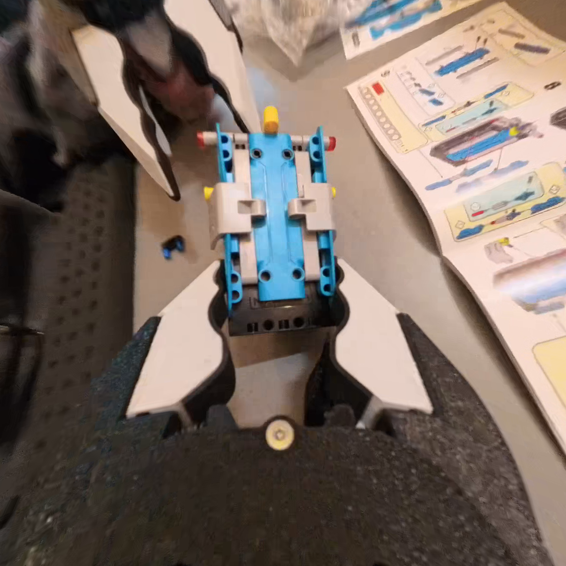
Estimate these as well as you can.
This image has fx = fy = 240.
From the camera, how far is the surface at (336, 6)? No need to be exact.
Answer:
8 inches
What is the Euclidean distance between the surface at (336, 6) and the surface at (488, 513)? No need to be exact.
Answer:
13 inches
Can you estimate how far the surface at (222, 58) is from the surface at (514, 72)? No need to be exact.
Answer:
8 inches
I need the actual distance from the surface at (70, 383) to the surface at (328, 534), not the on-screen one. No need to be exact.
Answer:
10 inches
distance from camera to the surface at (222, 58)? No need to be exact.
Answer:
5 inches
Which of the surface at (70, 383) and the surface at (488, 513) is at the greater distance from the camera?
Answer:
the surface at (70, 383)
